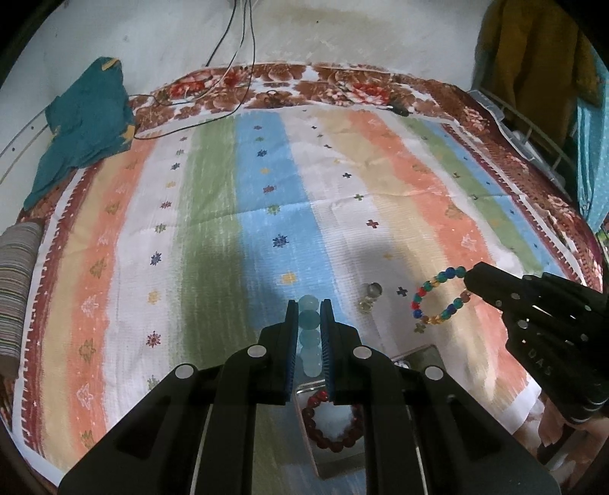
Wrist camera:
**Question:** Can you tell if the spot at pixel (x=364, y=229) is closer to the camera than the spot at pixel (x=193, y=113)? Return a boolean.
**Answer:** true

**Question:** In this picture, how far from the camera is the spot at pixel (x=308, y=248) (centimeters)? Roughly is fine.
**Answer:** 32

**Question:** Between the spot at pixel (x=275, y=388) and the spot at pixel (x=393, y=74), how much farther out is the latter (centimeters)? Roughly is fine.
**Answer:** 71

